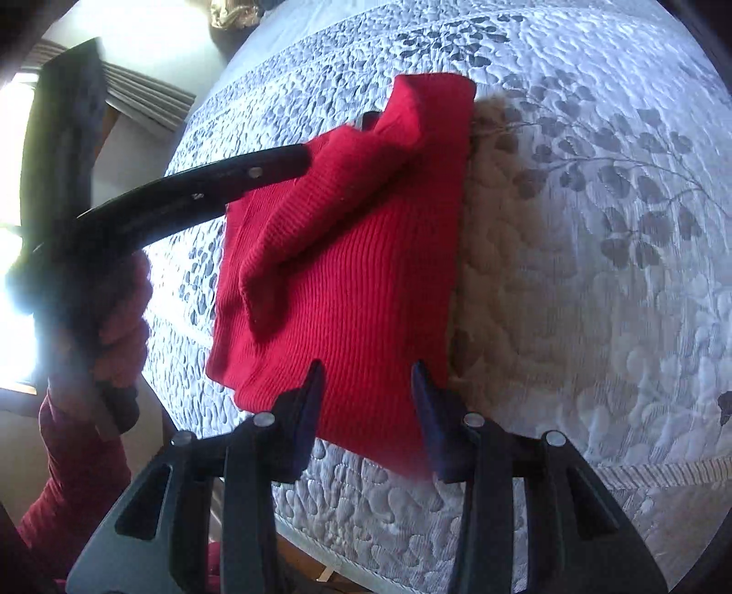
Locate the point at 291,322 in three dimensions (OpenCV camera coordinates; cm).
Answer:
(-5.3, 1.5, 19.2)

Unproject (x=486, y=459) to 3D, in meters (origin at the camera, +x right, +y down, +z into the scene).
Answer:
(0.031, 0.042, 0.060)

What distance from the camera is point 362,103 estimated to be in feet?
0.912

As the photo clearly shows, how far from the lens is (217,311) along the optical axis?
0.919 ft

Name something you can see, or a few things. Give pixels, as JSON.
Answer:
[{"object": "curtain", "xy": [137, 100]}]

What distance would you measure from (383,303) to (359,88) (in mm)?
313

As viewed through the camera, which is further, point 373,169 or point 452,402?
point 373,169

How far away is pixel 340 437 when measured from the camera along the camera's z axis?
5.54 inches

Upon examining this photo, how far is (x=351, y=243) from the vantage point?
0.157 m

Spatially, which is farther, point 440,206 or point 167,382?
point 167,382

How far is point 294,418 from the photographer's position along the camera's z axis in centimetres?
8.3

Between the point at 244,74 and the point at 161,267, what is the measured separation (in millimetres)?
560

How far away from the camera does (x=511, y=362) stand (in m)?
0.144

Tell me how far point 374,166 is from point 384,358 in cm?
10.3

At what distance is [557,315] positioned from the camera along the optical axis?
0.135 metres

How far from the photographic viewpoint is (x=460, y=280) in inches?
6.87

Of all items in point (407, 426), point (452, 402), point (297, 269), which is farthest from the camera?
point (297, 269)

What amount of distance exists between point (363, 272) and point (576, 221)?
139 millimetres
